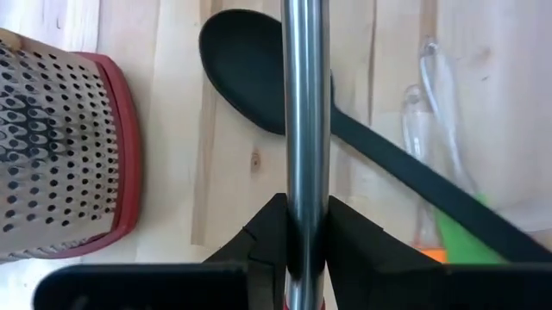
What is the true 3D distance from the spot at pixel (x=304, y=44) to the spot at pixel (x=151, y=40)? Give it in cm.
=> approx 21.1 cm
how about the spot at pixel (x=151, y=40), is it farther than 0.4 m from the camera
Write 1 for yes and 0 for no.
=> 0
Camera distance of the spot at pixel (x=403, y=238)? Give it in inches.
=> I'd estimate 7.8 in.
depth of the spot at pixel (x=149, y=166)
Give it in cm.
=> It's 22.7 cm away.
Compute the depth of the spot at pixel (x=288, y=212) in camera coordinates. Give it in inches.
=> The depth is 3.3 in.
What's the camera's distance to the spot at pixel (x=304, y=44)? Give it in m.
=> Its depth is about 0.072 m.
